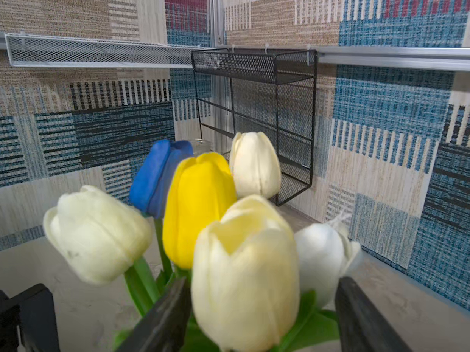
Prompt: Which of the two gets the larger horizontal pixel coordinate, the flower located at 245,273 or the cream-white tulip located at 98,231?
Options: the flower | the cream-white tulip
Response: the flower

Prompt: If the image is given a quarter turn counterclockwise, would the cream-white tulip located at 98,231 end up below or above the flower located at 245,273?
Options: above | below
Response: below

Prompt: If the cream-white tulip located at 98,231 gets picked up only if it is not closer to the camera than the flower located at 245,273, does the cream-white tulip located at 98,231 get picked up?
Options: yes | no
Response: yes

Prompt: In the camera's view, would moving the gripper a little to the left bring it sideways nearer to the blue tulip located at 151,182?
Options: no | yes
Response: yes

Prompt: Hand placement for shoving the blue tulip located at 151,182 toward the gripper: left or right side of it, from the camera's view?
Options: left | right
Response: left

